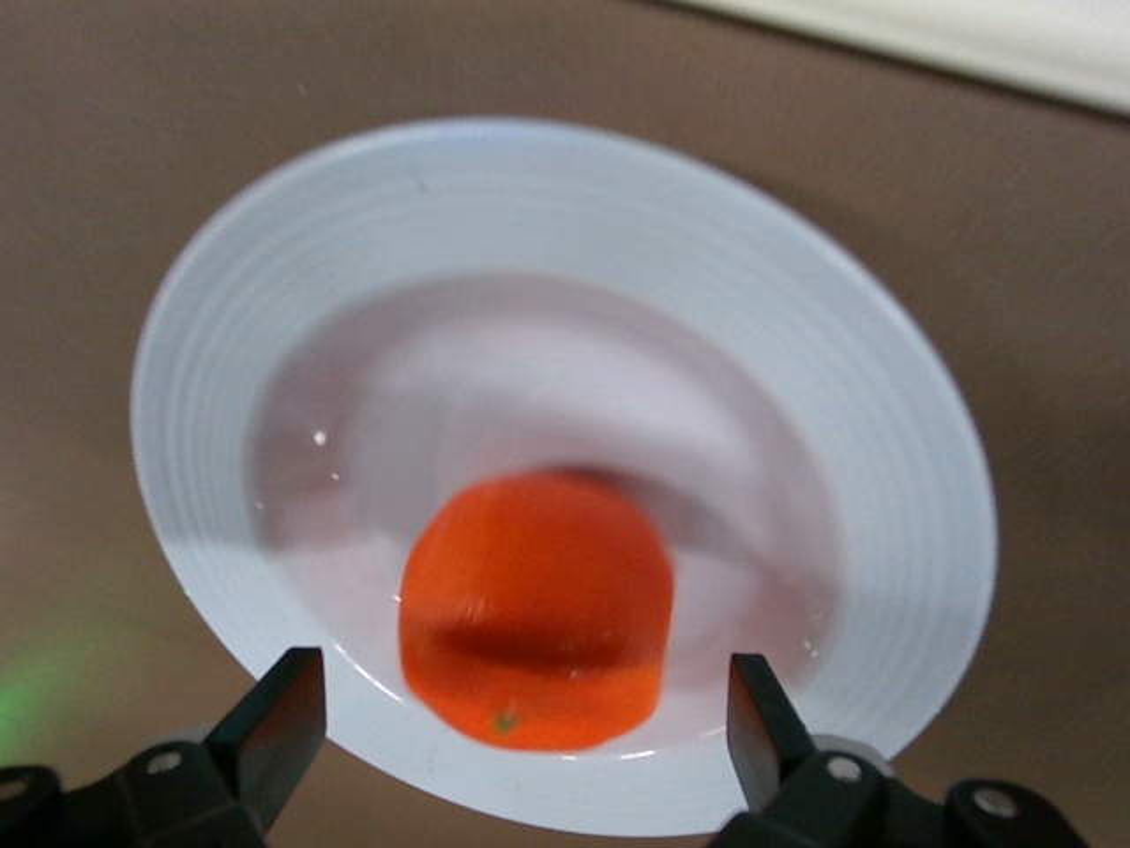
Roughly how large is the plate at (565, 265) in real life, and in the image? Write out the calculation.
Real size: about 20.7 cm
Opposite edges: (151, 313), (977, 644)
Size in the image = sqrt((977 - 151)^2 + (644 - 313)^2) = 890 px
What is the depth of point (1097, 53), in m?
0.123
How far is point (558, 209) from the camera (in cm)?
13.2
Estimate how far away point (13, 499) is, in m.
0.255
